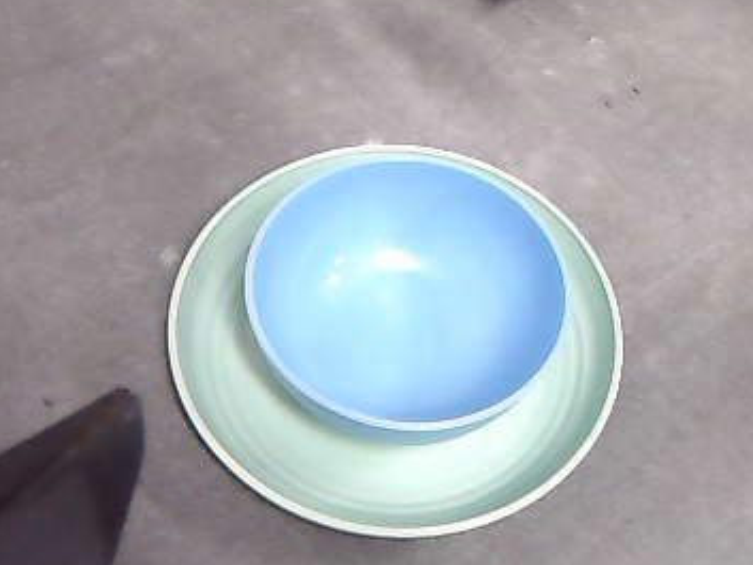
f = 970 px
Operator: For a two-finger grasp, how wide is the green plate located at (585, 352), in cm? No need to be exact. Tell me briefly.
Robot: Just about 21cm.
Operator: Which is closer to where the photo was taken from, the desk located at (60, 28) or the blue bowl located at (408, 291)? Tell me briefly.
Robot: The blue bowl is closer.
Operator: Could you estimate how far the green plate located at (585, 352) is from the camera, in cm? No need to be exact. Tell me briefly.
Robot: Estimated at 46cm.
